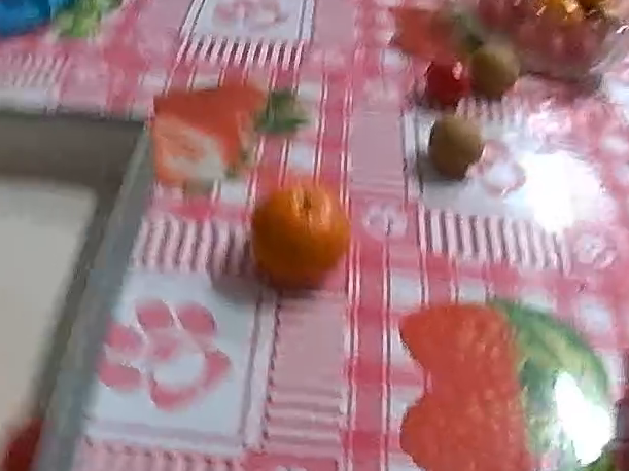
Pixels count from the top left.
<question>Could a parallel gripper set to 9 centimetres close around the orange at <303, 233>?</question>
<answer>Yes</answer>
